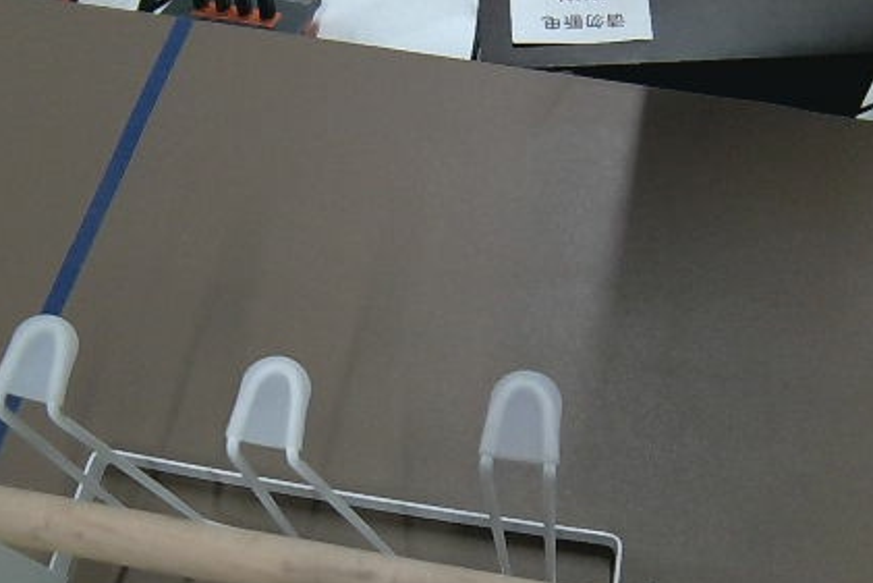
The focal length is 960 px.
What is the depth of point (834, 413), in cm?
41.5
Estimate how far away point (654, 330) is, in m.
0.434
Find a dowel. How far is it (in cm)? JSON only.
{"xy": [38, 521], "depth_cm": 22.7}
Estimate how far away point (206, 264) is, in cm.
45.9
